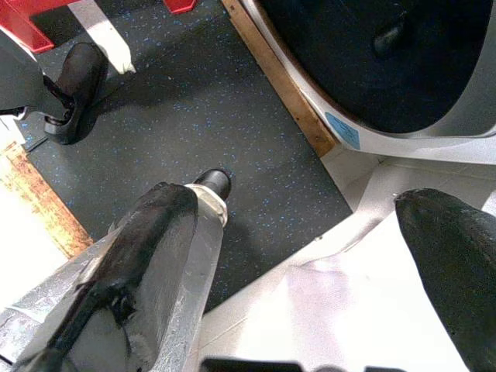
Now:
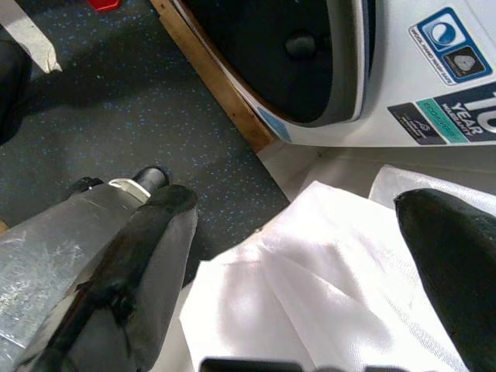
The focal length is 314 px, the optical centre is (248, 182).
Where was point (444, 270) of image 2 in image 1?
on the gripper
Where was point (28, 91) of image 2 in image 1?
[103, 91]
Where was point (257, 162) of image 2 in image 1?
[322, 168]
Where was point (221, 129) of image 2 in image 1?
[286, 134]
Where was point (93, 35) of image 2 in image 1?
[166, 37]
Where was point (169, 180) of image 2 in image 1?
[231, 183]
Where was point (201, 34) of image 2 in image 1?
[274, 36]
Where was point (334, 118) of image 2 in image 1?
[450, 132]
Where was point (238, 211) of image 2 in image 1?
[299, 218]
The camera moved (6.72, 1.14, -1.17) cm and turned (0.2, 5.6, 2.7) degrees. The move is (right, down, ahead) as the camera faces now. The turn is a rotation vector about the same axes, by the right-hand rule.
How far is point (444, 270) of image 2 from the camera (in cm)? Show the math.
In image 1: it moves with the camera, so can't triangulate
Depth ≈ 8.0 cm
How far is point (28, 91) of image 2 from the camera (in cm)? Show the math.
In image 1: (103, 91)
Lens distortion: small
Corrected for the turn = (103, 91) rotated by (-0.2, -5.6, -2.7) degrees = (60, 95)
Disparity in x = 60 - 28 = 32 px
Pixels from centre = 60 - 248 = -188 px
Depth = (focal length × move right - pixels from centre × move ahead) / disparity = (314 × 6.72 - (-188) × (-1.17)) / 32 = (2110.08 - 219.96) / 32 = 1890.12 / 32 = 59.1 cm
